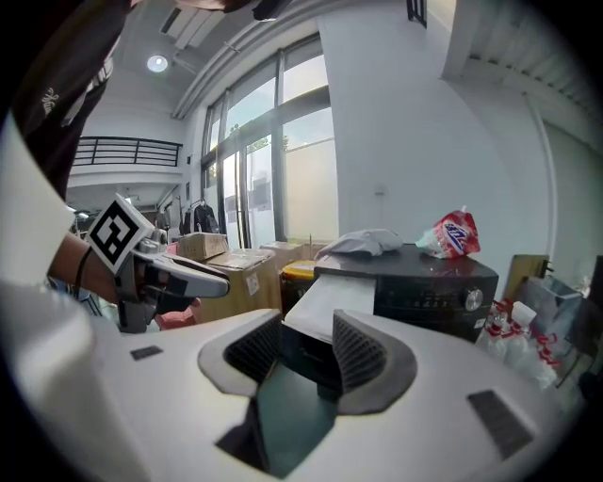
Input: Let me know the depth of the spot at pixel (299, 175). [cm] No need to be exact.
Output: About 175 cm from the camera.
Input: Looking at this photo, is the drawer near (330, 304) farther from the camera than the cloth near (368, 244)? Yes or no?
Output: No.
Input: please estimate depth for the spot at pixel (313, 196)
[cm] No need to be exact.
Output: It's about 169 cm away.
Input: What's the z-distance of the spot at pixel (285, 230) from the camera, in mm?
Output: That's 1963 mm.
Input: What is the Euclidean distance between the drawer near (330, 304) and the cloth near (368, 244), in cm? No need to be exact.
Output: They're about 30 cm apart.
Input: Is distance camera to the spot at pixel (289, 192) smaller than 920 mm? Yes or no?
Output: No.
